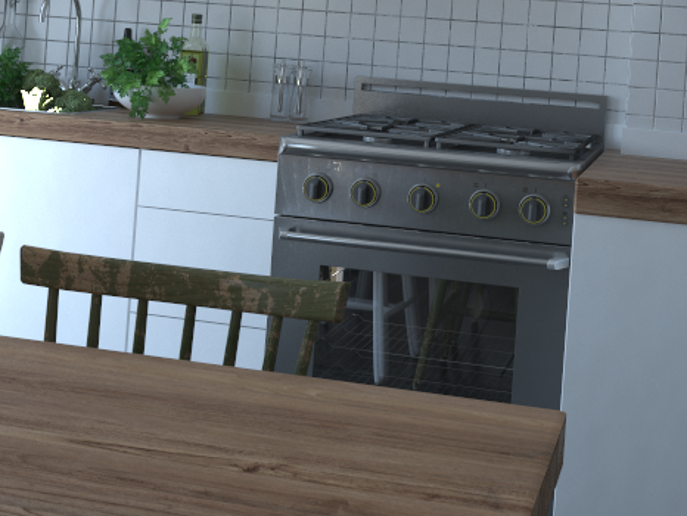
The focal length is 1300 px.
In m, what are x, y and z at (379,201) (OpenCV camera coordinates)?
(0.08, -0.13, 2.98)

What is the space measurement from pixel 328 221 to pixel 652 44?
97 cm

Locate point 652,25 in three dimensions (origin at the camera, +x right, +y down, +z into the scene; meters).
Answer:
(0.79, -0.58, 3.24)

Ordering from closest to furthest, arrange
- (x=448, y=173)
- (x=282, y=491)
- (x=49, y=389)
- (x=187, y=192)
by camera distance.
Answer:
(x=282, y=491)
(x=49, y=389)
(x=448, y=173)
(x=187, y=192)

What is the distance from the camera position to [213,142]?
3.22 m

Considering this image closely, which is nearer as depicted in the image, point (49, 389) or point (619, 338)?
point (49, 389)

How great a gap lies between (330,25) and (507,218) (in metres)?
0.99

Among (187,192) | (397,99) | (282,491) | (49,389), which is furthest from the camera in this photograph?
(397,99)

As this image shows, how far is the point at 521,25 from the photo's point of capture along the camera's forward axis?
347 centimetres

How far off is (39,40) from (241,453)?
273 centimetres

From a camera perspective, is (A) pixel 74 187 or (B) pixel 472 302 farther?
(A) pixel 74 187

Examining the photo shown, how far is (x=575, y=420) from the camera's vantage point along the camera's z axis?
108 inches

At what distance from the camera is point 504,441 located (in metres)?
1.47

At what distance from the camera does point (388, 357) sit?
3029 millimetres

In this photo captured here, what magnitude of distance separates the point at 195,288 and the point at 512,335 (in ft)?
4.19

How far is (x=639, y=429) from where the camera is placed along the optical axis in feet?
8.90

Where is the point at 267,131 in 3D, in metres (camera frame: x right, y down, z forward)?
(-0.19, -0.31, 3.26)

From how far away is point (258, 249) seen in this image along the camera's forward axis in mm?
3231

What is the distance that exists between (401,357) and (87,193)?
3.03 ft

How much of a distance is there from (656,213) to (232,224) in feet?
3.59

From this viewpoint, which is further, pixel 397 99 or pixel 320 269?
pixel 397 99

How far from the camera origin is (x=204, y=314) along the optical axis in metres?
3.30

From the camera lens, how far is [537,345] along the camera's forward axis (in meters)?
2.93
